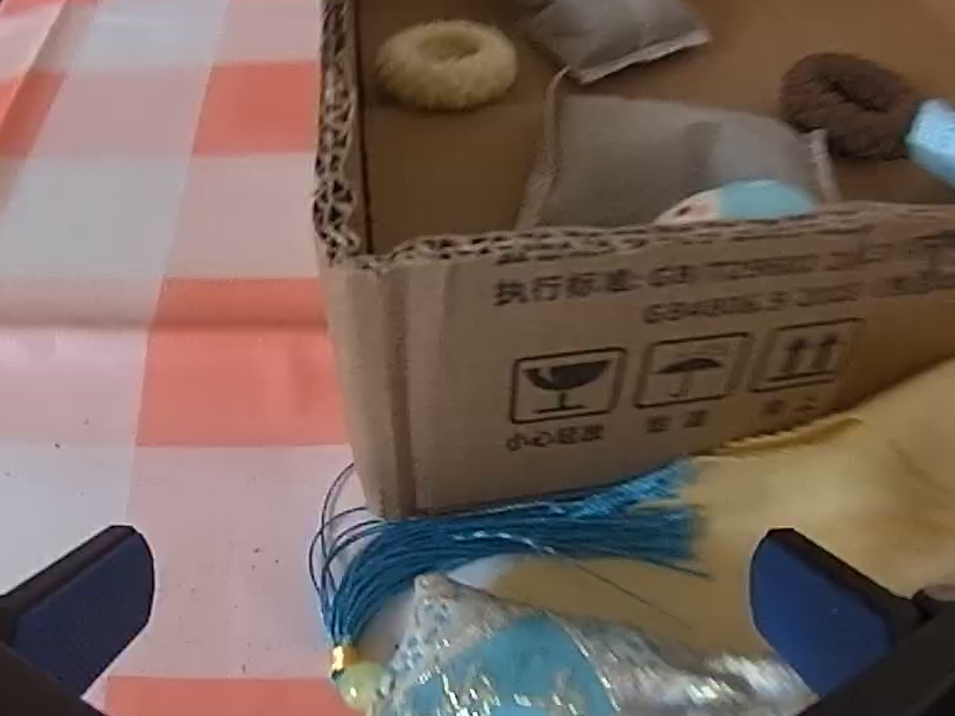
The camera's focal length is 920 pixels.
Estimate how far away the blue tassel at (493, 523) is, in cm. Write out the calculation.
Actual size ≈ 8.2 cm
Edges: (309, 565), (691, 478)
Apparent size = √((691 − 309)² + (565 − 478)²) = 392 px
Depth = focal length × actual size / apparent size = 920 × 8.2 / 392 = 19.2 cm
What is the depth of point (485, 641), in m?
0.155
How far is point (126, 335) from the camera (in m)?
0.226
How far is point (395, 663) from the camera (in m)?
0.162
